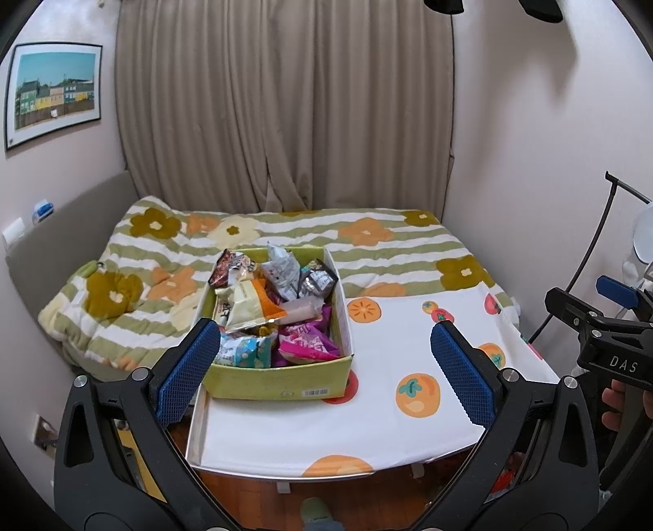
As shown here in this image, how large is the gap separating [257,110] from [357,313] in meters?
1.24

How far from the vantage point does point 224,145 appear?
136.5 cm

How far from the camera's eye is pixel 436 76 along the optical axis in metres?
1.19

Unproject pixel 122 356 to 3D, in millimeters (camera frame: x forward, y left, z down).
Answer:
(562, 662, 342)

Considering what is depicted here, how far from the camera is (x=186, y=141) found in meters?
1.29

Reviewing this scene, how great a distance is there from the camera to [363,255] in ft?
3.67

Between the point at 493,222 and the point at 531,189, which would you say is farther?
the point at 493,222

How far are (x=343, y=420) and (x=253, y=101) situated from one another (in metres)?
1.48

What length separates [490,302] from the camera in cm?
55.2

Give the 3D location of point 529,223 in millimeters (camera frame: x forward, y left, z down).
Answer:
(840, -895, -125)

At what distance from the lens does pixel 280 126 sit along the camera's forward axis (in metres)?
1.29

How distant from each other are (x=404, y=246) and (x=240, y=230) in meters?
0.82

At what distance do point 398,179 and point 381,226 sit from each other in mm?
487

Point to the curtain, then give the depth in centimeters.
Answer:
(281, 102), 122.8 centimeters

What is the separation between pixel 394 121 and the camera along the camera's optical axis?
135.4cm

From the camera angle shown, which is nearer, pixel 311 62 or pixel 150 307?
pixel 150 307

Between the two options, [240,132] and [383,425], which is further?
[240,132]

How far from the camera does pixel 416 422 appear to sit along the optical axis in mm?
331
